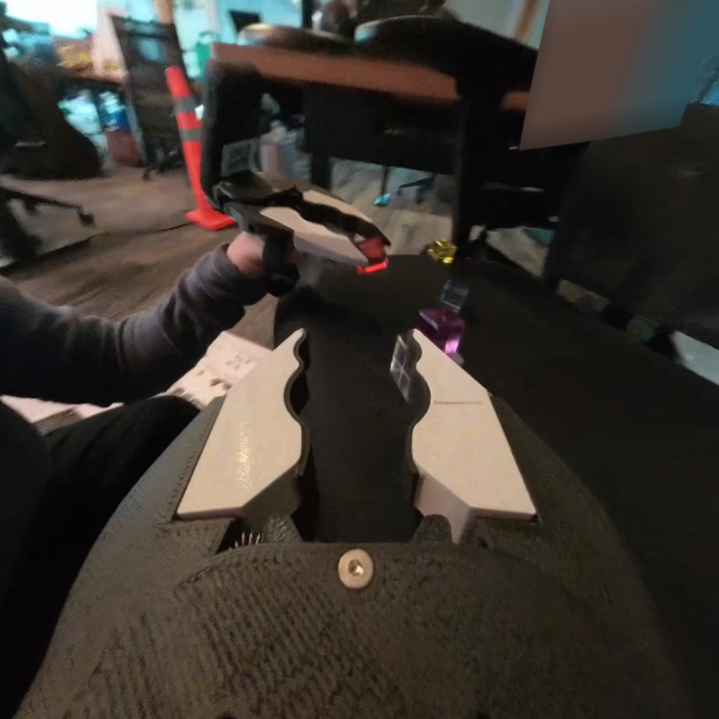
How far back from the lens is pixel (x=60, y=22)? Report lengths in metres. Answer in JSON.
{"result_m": 2.717}
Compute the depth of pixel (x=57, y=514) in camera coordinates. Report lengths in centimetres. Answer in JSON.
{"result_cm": 35.0}
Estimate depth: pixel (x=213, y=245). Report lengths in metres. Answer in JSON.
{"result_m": 1.643}
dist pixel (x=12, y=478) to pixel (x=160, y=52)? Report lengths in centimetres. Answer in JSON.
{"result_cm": 319.1}
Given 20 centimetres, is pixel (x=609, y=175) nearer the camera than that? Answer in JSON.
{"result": false}
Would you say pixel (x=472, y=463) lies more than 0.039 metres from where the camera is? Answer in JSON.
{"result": true}
